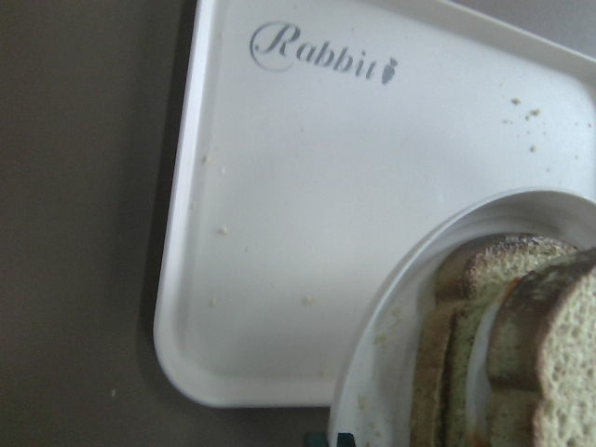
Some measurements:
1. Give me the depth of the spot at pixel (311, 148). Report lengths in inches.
Approx. 9.2 in.
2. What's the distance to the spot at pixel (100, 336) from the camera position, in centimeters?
Approx. 19.0 cm.
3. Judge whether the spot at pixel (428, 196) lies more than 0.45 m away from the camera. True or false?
False.
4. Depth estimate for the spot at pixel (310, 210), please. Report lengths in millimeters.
Approx. 230 mm.
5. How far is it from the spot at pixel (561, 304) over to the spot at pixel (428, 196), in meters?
Approx. 0.124 m.
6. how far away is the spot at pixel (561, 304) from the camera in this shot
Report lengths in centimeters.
Approx. 14.0 cm.
